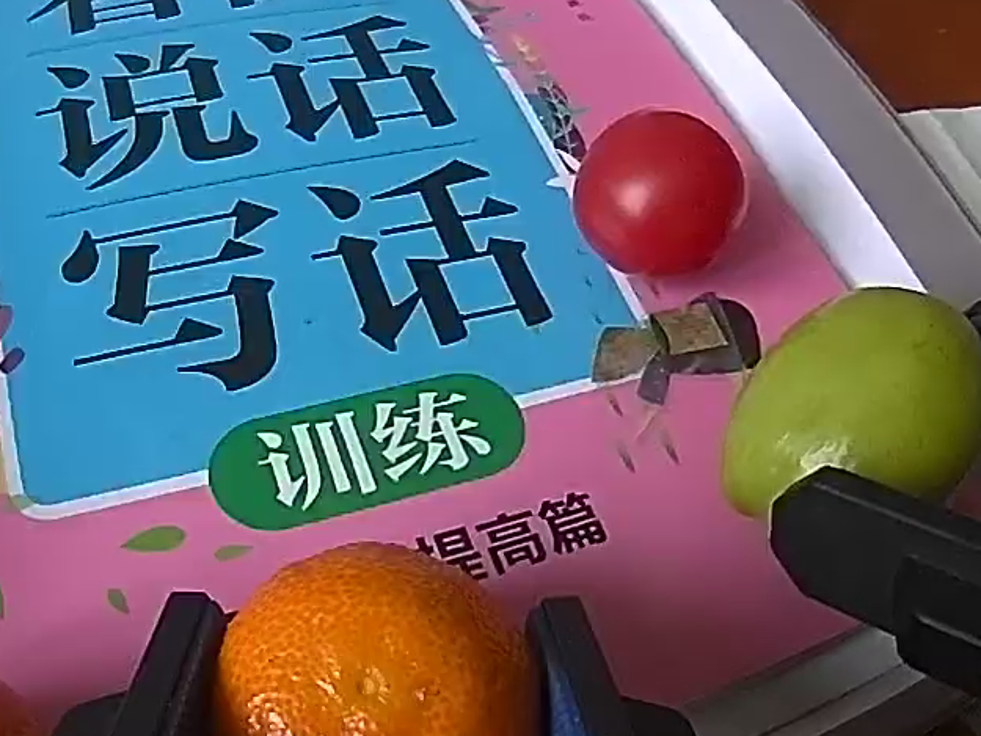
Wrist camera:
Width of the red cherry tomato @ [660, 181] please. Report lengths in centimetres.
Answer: 3.0cm
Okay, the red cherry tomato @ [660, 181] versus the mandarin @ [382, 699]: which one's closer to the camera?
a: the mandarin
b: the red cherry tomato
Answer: a
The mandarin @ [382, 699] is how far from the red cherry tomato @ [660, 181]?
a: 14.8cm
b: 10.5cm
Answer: b
